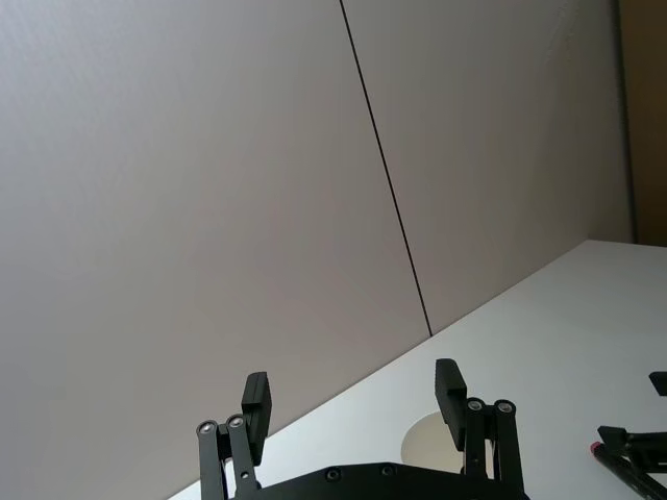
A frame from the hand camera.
What depth does the camera see the spot at (525, 208) at? Answer in a sentence.
=> The camera is separated from the spot at (525, 208) by 749 millimetres.
What depth does the camera see the spot at (320, 368) at? Answer in a sentence.
=> The camera is separated from the spot at (320, 368) by 589 millimetres.
What depth does the camera see the spot at (384, 370) at? Answer in a sentence.
=> The camera is separated from the spot at (384, 370) by 629 millimetres.
What depth does the camera see the spot at (361, 134) at? Answer in a sentence.
=> The camera is separated from the spot at (361, 134) by 583 millimetres.
What depth does the camera see the spot at (307, 368) at? Answer in a sentence.
=> The camera is separated from the spot at (307, 368) by 580 millimetres.
What depth does the camera see the spot at (5, 138) at? Answer in a sentence.
=> The camera is separated from the spot at (5, 138) by 400 millimetres.
Please report the distance between the lens and the spot at (648, 49). Answer in a sentence.
=> Relative to the camera, the spot at (648, 49) sits at a depth of 743 millimetres.
